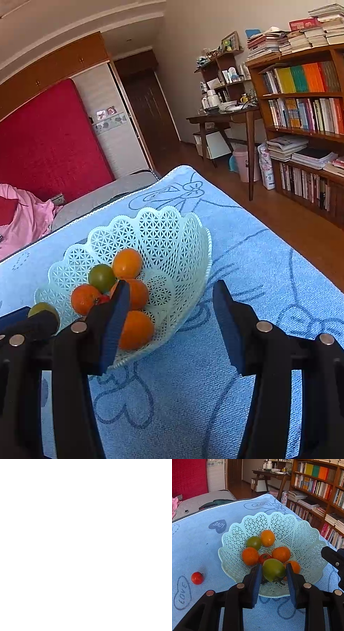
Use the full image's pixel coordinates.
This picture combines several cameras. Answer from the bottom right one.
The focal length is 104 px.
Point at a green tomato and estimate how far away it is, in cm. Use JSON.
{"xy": [273, 573], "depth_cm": 11.4}
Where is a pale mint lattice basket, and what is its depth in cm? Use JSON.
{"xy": [308, 536], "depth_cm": 24.4}
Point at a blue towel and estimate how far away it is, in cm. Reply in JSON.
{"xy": [190, 546], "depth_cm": 22.3}
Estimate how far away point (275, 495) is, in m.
2.031
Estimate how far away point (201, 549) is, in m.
0.223
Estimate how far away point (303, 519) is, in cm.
167.7
